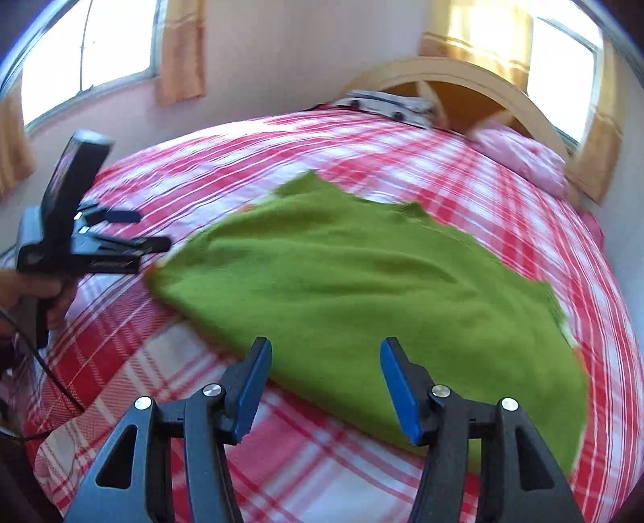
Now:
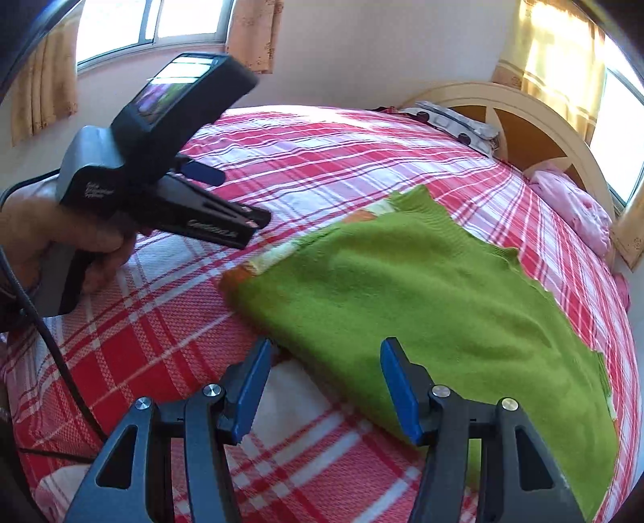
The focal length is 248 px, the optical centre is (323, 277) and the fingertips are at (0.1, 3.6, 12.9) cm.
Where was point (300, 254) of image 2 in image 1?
[191, 248]
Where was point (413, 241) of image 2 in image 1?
[283, 217]
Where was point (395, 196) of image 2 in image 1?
[284, 186]
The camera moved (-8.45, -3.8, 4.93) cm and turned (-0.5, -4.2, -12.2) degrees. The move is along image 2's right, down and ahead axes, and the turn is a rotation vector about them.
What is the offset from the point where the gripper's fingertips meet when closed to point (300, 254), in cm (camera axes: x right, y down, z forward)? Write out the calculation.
Same point in image 1: (191, 248)
Lens distortion: too large to triangulate
Depth by eye ≈ 16.7 cm
Right of the camera = (x - centre x) · depth / focal length = (300 - 323) · 16.7 / 248 = -1.5 cm
Down from the camera = (y - centre y) · depth / focal length = (254 - 277) · 16.7 / 248 = -1.5 cm
Offset = (right, down, depth) - fingertips = (-1.5, -1.5, 16.7) - (0.1, 3.6, 12.9) = (-1.6, -5.1, 3.8) cm
Between the fingers? no
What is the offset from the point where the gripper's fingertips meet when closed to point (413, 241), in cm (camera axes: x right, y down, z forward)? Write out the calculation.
Same point in image 1: (283, 217)
Lens distortion: small
With the camera's turn undone = (283, 217) rotated by (0.5, 4.2, 12.2) degrees = (315, 210)
Disparity in x = 315 - 413 = -98 px
Pixels from centre = 315 - 323 = -8 px
Depth = (focal length · move right - pixels from centre · move ahead) / disparity = (248 · (-8.45) - (-8) · 4.93) / (-98) = (-2095.6 - (-39.44)) / (-98) = -2056.16 / (-98) = 21.0 cm
Right of the camera ≈ 8.0 cm
Down from the camera ≈ -3.2 cm
Offset = (right, down, depth) - fingertips = (8.0, -3.2, 21.0) - (0.1, 3.6, 12.9) = (7.9, -6.8, 8.1) cm
Between the fingers? no
